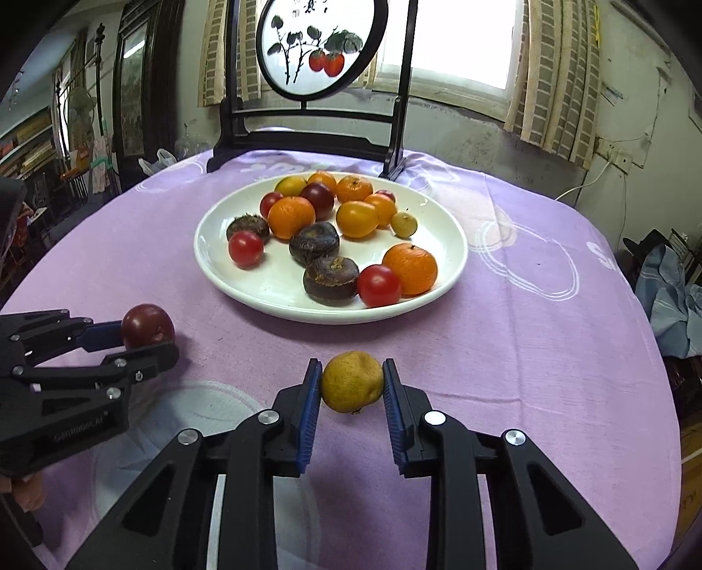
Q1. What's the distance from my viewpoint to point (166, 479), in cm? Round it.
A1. 5 cm.

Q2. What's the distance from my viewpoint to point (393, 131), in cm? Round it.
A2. 35 cm.

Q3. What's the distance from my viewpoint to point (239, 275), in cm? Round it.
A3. 21 cm.

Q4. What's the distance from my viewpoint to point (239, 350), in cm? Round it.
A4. 17 cm.

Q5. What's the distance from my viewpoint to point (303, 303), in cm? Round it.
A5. 19 cm.

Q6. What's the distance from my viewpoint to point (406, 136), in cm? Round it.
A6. 89 cm.

